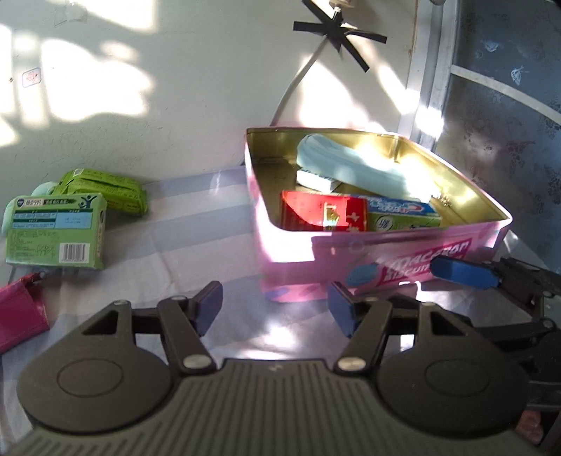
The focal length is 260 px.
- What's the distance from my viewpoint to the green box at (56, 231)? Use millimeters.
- It's about 193 mm away.
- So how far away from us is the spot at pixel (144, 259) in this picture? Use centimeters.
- Looks like 24.0 cm.
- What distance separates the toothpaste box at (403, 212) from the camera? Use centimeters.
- Estimated at 27.4 cm.
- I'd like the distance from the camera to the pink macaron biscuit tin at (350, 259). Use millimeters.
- Close to 189 mm.
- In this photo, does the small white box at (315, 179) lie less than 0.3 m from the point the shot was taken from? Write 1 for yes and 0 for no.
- 0
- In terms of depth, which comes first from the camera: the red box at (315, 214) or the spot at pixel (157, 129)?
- Looks like the red box at (315, 214).
